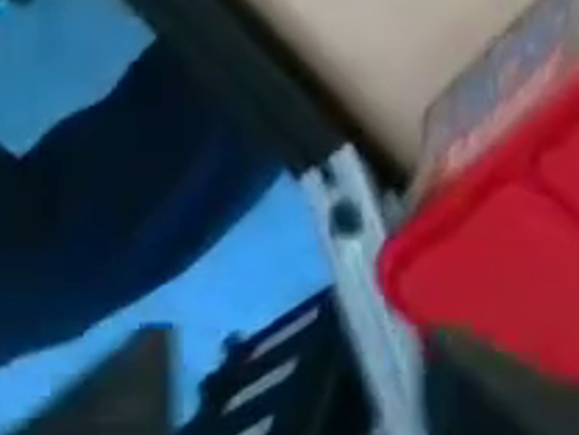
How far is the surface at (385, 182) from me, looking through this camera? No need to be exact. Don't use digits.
Two hundred sixty-three millimetres.

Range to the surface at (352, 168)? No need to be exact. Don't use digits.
Two hundred fifty-eight millimetres.

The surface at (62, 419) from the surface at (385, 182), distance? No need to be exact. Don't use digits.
One hundred ninety-six millimetres.

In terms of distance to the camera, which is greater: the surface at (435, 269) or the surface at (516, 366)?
The surface at (435, 269).

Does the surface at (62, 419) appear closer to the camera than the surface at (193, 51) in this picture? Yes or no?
Yes.

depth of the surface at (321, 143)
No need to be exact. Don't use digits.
Two hundred fifty-nine millimetres.

